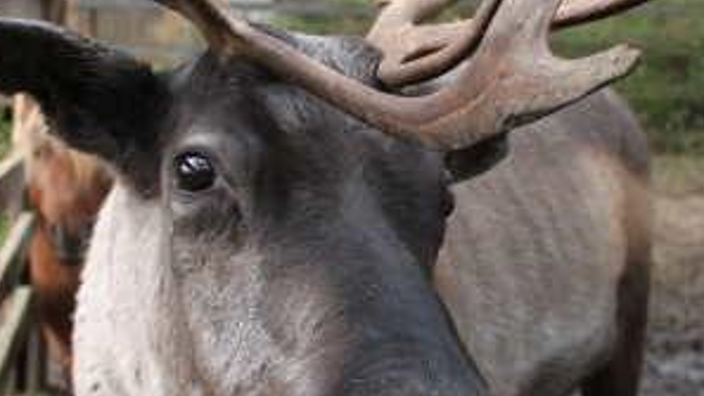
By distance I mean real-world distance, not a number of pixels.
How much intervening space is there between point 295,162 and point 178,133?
0.34m

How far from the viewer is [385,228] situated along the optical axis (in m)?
2.03

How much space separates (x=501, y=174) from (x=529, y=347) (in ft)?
1.84

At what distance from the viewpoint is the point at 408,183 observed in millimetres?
2165

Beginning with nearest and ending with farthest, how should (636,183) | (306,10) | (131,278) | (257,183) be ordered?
(257,183) < (131,278) < (636,183) < (306,10)

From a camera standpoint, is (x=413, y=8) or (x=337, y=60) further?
(x=413, y=8)

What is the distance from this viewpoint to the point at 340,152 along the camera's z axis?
211 cm

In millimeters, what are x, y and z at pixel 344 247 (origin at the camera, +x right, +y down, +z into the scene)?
(-12, 84, 1945)

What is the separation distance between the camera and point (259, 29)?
2302 millimetres

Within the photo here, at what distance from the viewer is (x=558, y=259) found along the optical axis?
141 inches

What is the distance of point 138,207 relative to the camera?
8.38 ft

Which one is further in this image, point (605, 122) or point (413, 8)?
point (605, 122)

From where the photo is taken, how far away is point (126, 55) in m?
2.36

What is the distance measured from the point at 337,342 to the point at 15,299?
433 cm

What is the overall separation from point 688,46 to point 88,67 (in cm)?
1373

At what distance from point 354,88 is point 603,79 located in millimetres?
471

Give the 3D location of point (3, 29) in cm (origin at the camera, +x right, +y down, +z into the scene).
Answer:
(-65, -31, 222)

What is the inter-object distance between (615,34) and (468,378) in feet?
45.9

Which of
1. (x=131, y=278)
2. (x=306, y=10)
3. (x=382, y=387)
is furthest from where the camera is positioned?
(x=306, y=10)

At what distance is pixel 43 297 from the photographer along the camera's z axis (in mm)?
5398

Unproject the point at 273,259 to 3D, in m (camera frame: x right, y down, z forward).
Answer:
(-0.13, 0.11, 2.01)

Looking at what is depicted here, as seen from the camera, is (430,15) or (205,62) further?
(430,15)

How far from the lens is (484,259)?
3.29 metres
